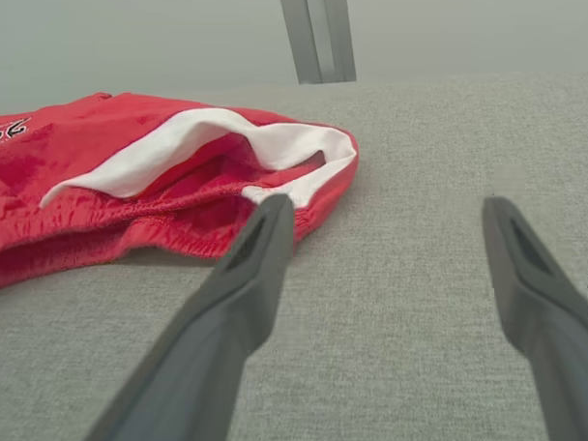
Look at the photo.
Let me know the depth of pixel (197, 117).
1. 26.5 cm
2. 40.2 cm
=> 1
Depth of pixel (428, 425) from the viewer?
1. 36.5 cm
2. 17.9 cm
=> 2
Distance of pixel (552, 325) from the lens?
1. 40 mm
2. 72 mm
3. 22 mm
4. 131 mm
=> 2
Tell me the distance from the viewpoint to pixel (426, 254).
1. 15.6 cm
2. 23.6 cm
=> 2
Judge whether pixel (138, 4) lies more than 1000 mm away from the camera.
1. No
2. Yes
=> 1
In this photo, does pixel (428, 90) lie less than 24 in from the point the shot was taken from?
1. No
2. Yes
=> 2
